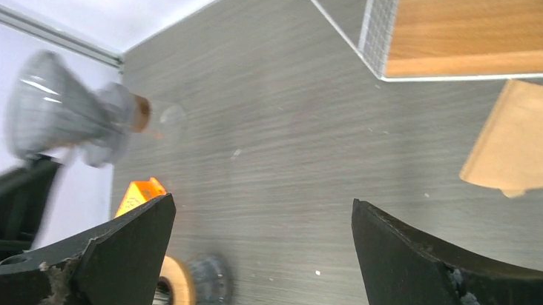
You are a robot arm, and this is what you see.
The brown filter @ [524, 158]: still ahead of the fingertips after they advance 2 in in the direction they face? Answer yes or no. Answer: yes
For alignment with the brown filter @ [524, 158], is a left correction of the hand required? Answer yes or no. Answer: no
